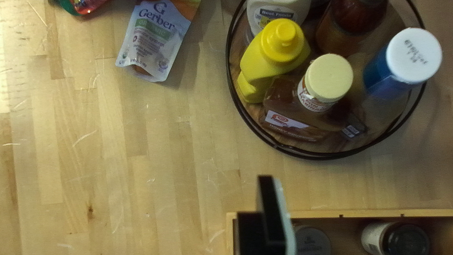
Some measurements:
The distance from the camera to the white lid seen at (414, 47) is 32 cm.
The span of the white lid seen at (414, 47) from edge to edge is 4 cm.
